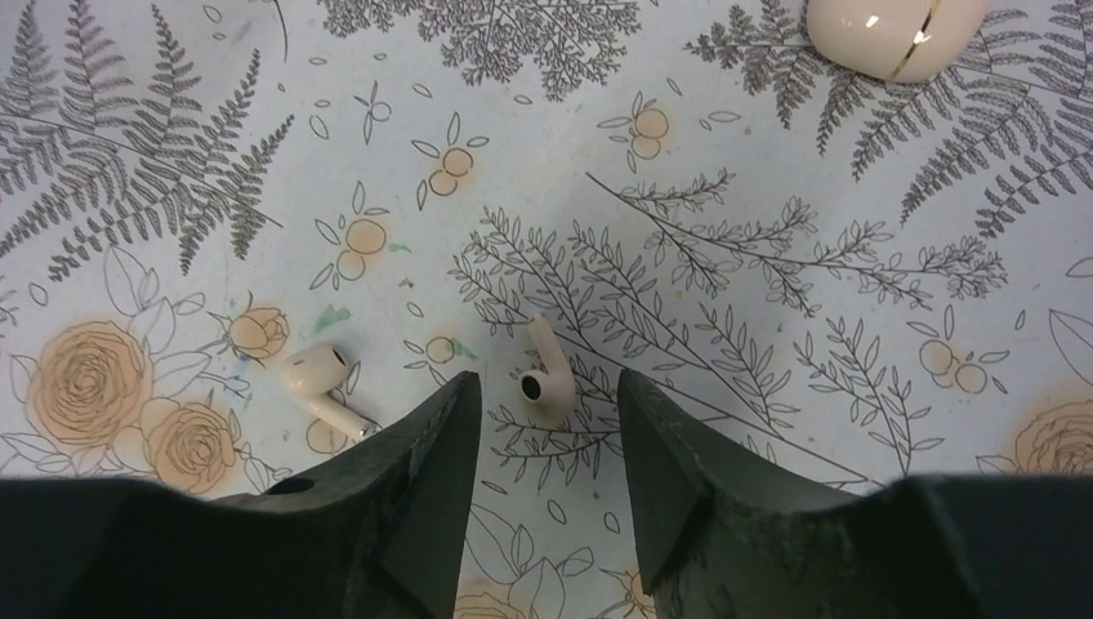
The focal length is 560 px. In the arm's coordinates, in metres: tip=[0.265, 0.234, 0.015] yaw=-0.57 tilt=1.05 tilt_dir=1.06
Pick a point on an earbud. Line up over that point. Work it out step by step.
Earbud: at (548, 387)
Going straight down, the gripper lands at: (551, 385)
Error right in the picture ≈ -0.001 m
Error up in the picture ≈ -0.001 m
Picture right, in the arm's axes = (cos(yaw), sin(yaw)) = (cos(-0.57), sin(-0.57)) = (0.842, -0.540)
Picture up, in the arm's axes = (-sin(yaw), cos(yaw)) = (0.540, 0.842)
Move = error right × picture right + error up × picture up = -0.001 × (0.842, -0.540) + (-0.001) × (0.540, 0.842) = (-0.001, 0.000) m
New position = tip + move = (0.265, 0.234) + (-0.001, 0.000) = (0.264, 0.234) m
Distance to move = √((-0.001)² + 0.000²) = 0.001 m
Lined up before the move (within 0.02 m)? 0.001 < 0.02, so yes
